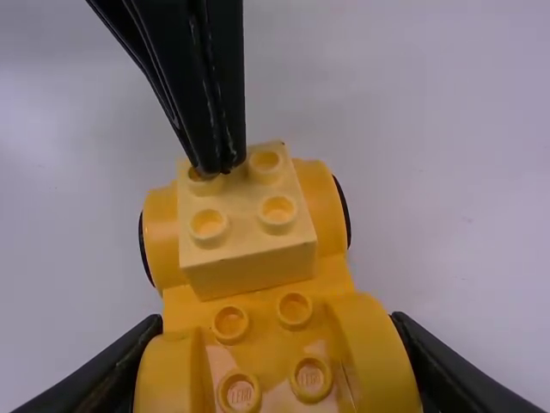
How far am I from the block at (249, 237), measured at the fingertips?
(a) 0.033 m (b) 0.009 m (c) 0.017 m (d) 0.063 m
a
